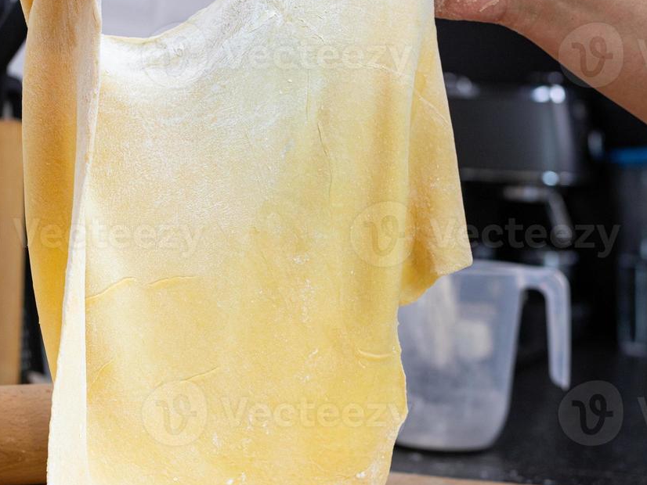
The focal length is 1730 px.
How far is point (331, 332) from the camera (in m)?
1.02
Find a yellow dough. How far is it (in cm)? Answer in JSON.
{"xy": [238, 250], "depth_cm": 102.3}
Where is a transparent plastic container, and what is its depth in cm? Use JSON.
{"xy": [473, 353], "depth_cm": 127.2}
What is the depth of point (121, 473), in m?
1.00
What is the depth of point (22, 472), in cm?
107.3
